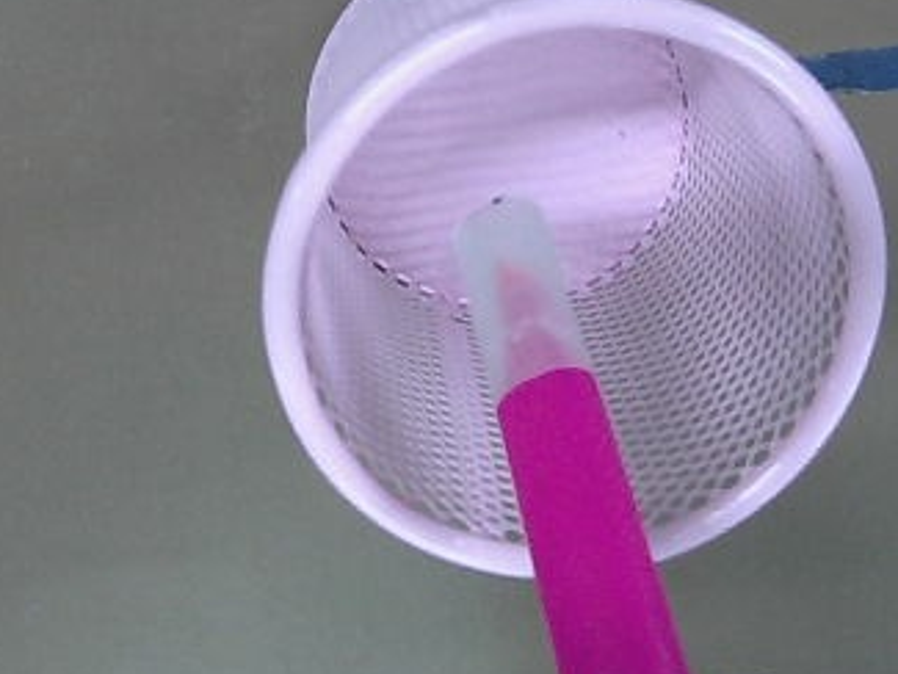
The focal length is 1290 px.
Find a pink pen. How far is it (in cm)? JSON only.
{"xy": [614, 633], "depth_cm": 15.6}
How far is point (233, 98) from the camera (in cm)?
26.1
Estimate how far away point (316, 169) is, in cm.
17.1
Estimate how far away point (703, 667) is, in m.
0.34
